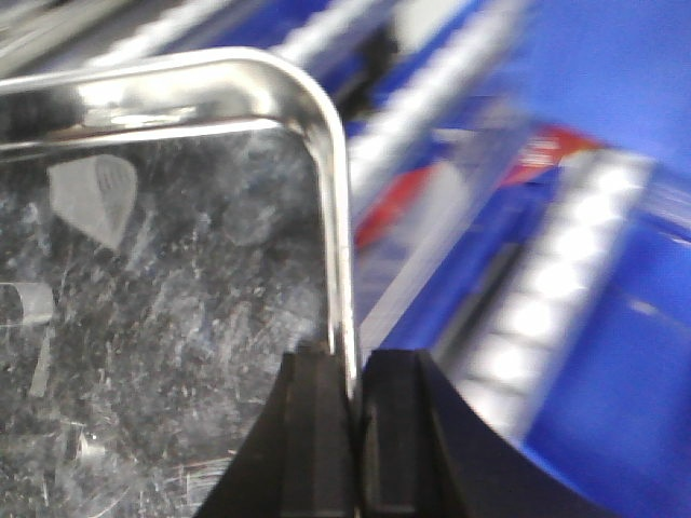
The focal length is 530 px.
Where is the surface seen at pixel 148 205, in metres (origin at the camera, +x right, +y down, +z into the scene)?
(-0.060, -0.011, 0.163)

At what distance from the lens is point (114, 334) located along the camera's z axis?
0.519 ft

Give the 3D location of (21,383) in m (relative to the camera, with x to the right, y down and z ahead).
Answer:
(-0.096, 0.042, 0.159)

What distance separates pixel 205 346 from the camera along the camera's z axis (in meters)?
0.154

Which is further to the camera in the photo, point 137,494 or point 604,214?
point 604,214

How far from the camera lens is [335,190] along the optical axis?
0.529ft

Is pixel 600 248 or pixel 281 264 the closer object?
pixel 281 264

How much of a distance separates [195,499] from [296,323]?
58 millimetres

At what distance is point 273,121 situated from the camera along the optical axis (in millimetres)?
160

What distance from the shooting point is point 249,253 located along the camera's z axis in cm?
15.7

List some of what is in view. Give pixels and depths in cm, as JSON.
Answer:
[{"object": "silver tray", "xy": [163, 292], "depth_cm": 15.8}, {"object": "pale roller rail", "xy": [551, 281], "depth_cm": 37.2}]

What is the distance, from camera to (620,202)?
0.413 meters

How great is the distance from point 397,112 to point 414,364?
15.69 inches

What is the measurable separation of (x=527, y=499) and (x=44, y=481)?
0.144 meters

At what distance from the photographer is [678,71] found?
32.1 centimetres

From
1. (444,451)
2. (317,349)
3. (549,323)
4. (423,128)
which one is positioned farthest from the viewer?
(423,128)

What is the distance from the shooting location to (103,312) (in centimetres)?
16.0

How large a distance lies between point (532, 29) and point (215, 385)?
33.6 centimetres
